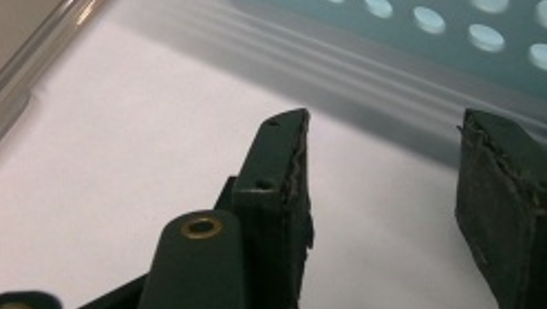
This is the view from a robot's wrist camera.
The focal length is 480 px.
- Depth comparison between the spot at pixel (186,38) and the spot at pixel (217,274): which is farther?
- the spot at pixel (186,38)
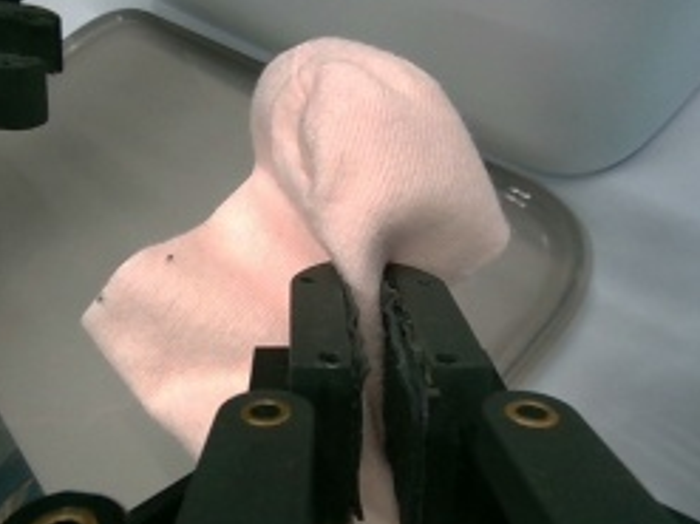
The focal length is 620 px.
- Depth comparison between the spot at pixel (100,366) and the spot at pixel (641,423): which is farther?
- the spot at pixel (100,366)
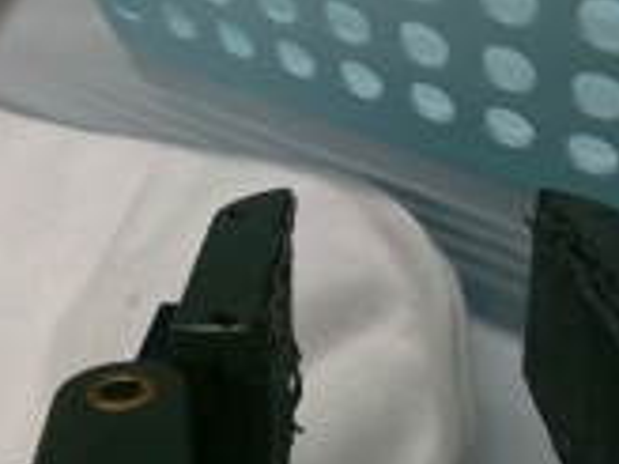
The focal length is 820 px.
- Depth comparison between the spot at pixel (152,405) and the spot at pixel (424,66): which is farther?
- the spot at pixel (424,66)
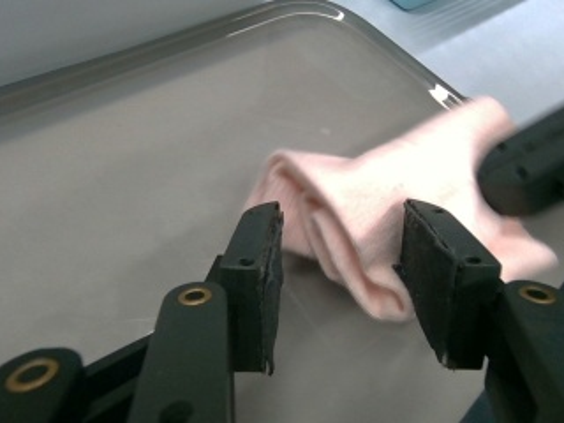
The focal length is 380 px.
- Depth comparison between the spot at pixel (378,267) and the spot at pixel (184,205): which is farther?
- the spot at pixel (184,205)
